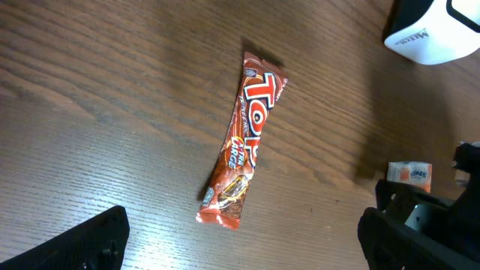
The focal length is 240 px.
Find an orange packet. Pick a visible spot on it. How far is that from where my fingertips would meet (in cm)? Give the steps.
Where the fingertips would meet: pixel (239, 221), depth ≈ 9.5 cm
Orange packet: pixel (264, 81), depth ≈ 22.4 cm
Ahead = object depth - fingertip depth = 22.4 - 9.5 = 12.9 cm
Right of the fingertips ≈ 2.2 cm
Down from the fingertips ≈ -8.4 cm
Straight-line distance = √(ahead² + right² + down²) = √(12.9² + 2.2² + (-8.4)²) = 15.6 cm
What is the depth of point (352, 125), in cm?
30.1
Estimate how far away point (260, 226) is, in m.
0.283
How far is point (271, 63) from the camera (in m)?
0.260
